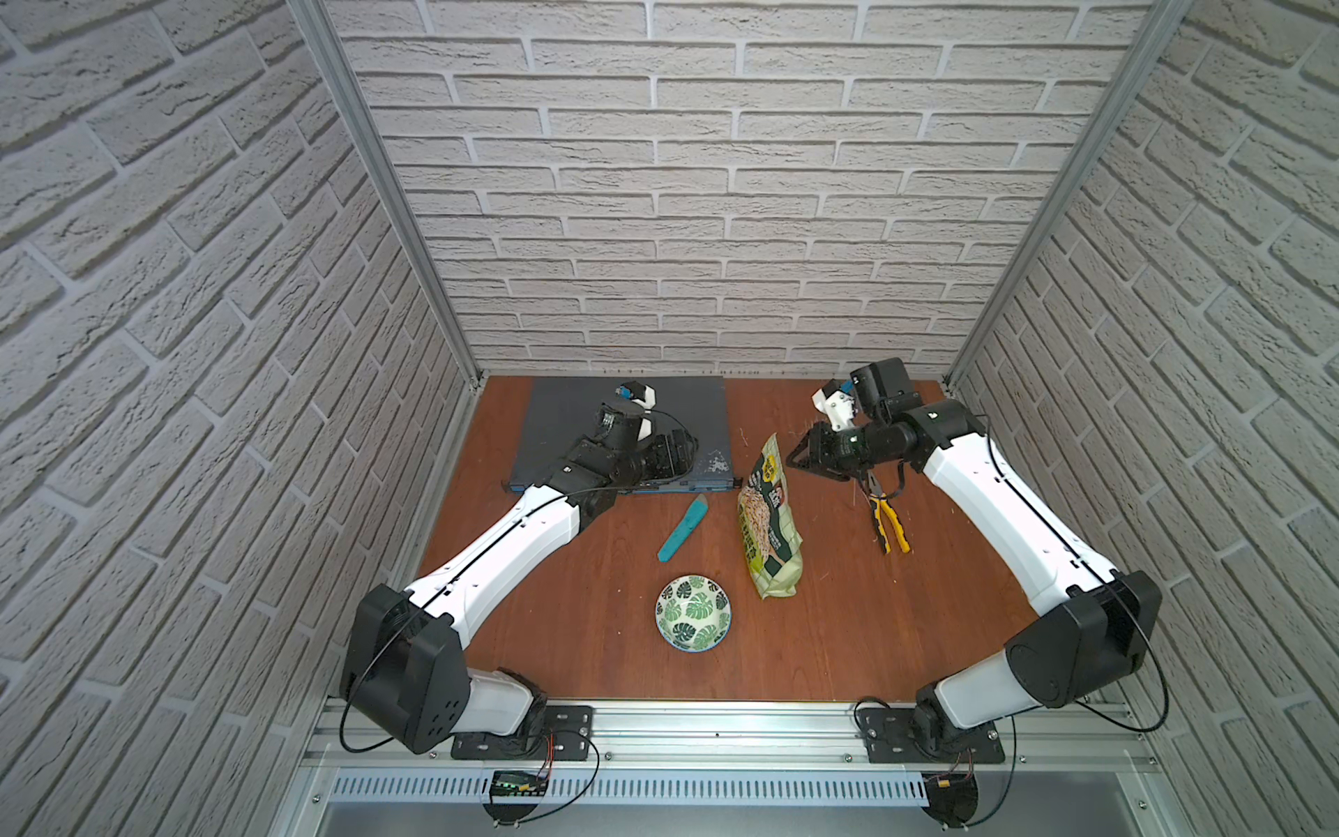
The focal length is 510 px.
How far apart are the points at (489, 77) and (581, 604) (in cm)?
86.6
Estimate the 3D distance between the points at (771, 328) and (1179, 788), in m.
0.995
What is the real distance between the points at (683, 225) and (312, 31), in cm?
60.9
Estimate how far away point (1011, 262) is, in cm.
101.7
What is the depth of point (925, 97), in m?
0.803
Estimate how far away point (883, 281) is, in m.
1.067
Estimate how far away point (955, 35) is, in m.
0.741
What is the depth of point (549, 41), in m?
0.745
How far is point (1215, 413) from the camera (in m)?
0.642
